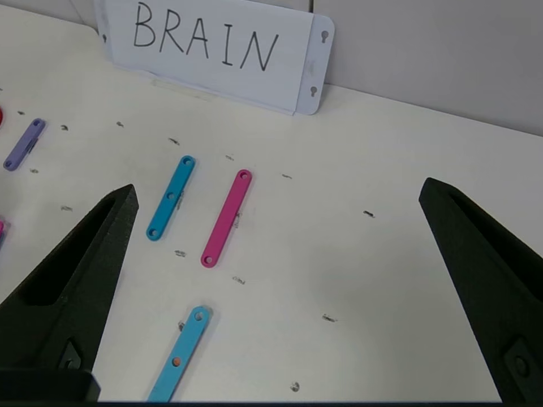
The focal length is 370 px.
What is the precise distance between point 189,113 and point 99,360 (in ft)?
1.078

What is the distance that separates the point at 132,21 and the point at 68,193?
25.3cm

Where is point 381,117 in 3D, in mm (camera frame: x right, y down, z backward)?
(140, -111, -482)

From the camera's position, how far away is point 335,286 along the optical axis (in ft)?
1.311

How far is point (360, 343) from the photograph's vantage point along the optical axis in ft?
1.229

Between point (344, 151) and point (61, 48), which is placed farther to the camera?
point (61, 48)

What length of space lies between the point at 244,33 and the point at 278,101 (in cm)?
9.4

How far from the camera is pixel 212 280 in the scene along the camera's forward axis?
1.348 feet

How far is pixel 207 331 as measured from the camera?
1.275 ft

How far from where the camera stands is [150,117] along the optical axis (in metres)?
0.511

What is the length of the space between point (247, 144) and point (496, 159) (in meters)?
0.299

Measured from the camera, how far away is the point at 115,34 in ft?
1.719

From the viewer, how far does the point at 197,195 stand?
0.455 metres

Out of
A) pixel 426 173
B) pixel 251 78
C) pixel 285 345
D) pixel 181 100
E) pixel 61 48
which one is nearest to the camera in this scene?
pixel 285 345

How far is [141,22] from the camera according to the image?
0.498 metres

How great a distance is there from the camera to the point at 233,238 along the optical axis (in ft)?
1.409

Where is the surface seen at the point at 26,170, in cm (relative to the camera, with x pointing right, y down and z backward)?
(-34.1, -4.6, -49.0)

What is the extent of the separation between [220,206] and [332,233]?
13.7 cm

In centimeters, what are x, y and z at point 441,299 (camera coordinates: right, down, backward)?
(17.4, 9.9, -38.7)

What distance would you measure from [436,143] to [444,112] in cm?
4.9

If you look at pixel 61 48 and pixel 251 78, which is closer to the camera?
pixel 251 78

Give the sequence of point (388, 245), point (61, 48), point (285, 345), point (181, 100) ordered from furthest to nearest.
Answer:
point (61, 48) → point (181, 100) → point (388, 245) → point (285, 345)

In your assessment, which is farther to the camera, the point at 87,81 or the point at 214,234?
the point at 87,81
